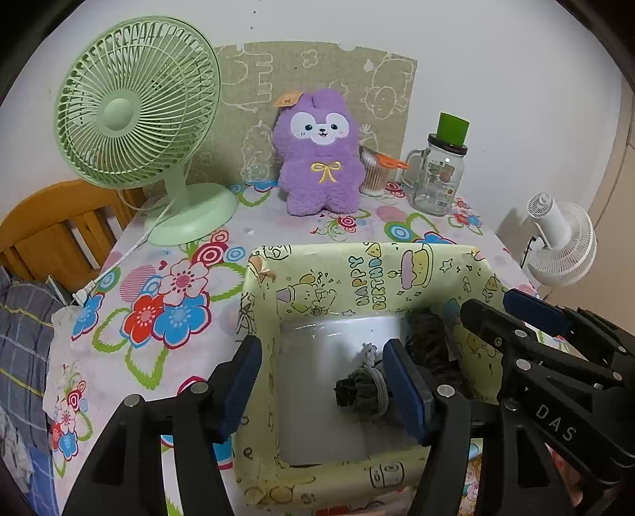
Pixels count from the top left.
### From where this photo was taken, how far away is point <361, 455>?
15.3 cm.

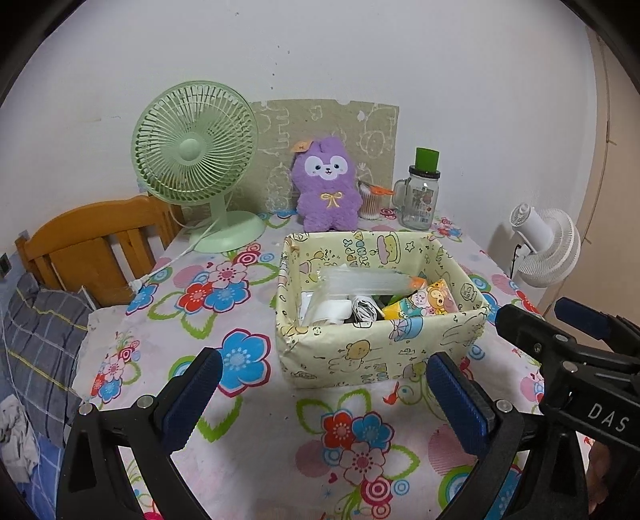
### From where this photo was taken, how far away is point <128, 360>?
23.7 cm.

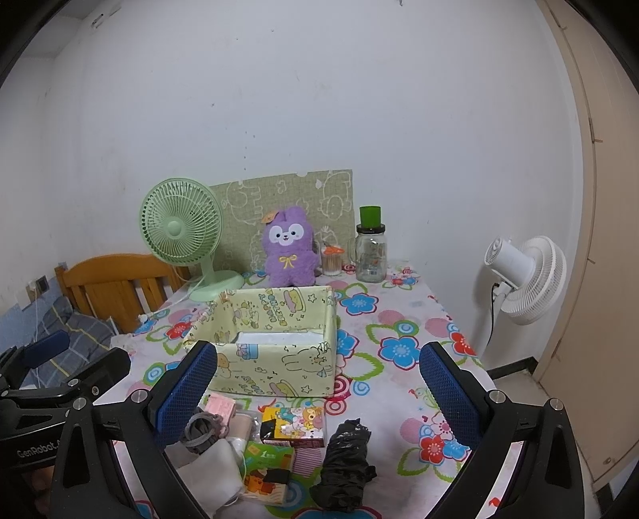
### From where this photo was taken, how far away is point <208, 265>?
62.0 cm.

